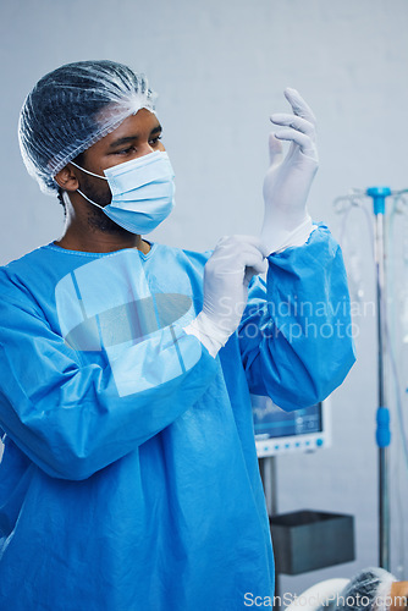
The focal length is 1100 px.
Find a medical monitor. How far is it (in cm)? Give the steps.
Position in the image: (290, 428)
Endpoints: (254, 425), (330, 430)
Size in the image = √((330 - 254)² + (430 - 425)²) = 76 px
Actual size ≈ 19.3 cm
Distance from the camera = focal length × actual size / size in the image = 1100 × 19.3 / 76 = 279.3 cm
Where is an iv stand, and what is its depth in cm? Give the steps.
Position in the image: (381, 363)
Endpoints: (378, 187), (385, 568)
Size in the image = √((385 - 378)² + (568 - 187)²) = 381 px
Actual size ≈ 98.1 cm
Distance from the camera = focal length × actual size / size in the image = 1100 × 98.1 / 381 = 283.2 cm
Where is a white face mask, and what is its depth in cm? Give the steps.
Position in the image: (138, 192)
Endpoints: (109, 216), (170, 166)
Size in the image = √((170 - 109)² + (216 - 166)²) = 79 px
Actual size ≈ 12.7 cm
Distance from the camera = focal length × actual size / size in the image = 1100 × 12.7 / 79 = 176.8 cm
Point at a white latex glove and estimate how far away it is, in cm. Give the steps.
Position in the image: (290, 176)
Endpoints: (282, 249), (298, 93)
Size in the image = √((298 - 282)² + (249 - 93)²) = 157 px
Actual size ≈ 24.3 cm
Distance from the camera = focal length × actual size / size in the image = 1100 × 24.3 / 157 = 170.3 cm
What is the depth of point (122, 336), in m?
1.74
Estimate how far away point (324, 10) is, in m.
3.40
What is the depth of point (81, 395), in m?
1.59
